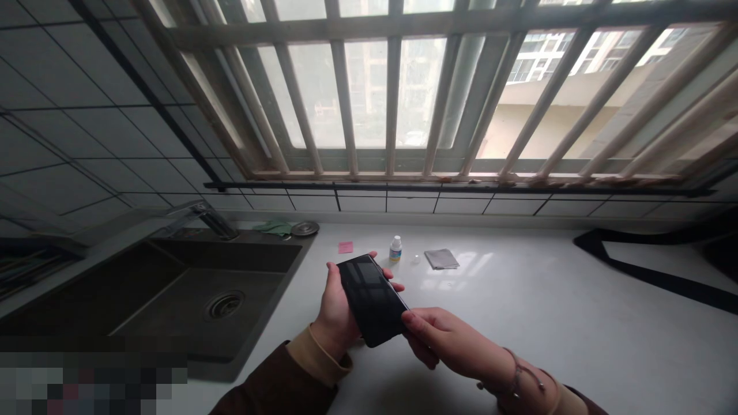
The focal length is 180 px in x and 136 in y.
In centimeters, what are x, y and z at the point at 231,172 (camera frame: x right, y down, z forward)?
(-40.0, -13.6, 51.8)

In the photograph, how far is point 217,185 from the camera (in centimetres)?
55.0

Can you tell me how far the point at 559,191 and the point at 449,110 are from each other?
1.355ft

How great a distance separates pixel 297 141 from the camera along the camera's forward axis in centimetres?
531.2

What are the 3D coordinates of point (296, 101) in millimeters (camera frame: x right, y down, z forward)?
(-169, -306, 397)

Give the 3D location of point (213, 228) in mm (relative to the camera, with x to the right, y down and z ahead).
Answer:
(-455, 76, 524)

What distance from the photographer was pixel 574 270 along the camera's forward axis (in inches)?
17.75

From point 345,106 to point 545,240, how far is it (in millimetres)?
718

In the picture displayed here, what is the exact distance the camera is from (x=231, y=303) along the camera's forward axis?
0.609 meters

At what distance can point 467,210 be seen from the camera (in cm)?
90.6

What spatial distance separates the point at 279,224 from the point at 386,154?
0.424 metres

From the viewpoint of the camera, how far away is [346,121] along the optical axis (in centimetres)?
41.8

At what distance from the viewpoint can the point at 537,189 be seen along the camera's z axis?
0.498 metres

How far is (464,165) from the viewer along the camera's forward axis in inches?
19.20

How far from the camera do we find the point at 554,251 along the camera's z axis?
507mm

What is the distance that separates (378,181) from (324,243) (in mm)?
339

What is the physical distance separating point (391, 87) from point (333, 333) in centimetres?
56.3
